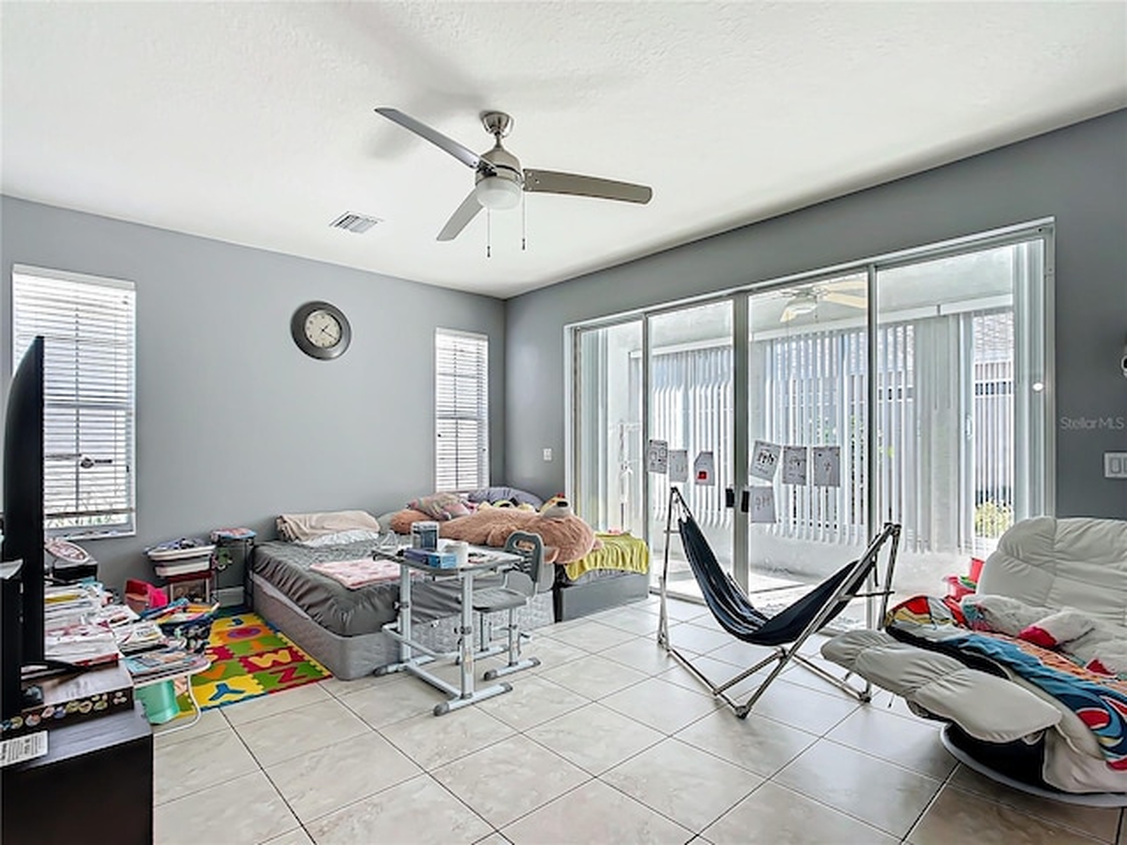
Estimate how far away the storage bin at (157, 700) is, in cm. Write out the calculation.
Edge pixels: (153, 683), (163, 724)
Actual size ~ 19.2 cm
Size in pixels = sqrt((163 - 153)**2 + (724 - 683)**2) = 42 px
Focal length ~ 600 px
Depth = focal length * actual size / size in pixels = 600 * 19.2 / 42 = 274.3 cm
